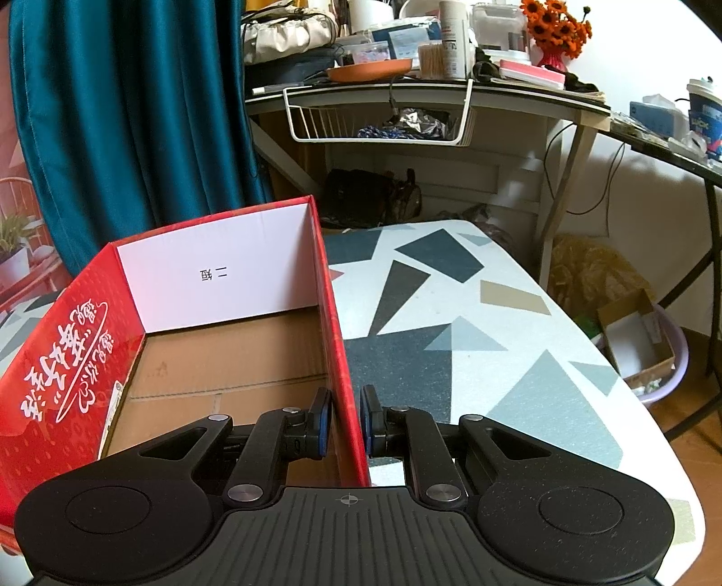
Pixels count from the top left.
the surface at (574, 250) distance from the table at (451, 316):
770 mm.
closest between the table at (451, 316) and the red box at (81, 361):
The red box.
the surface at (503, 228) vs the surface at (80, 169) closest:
The surface at (80, 169).
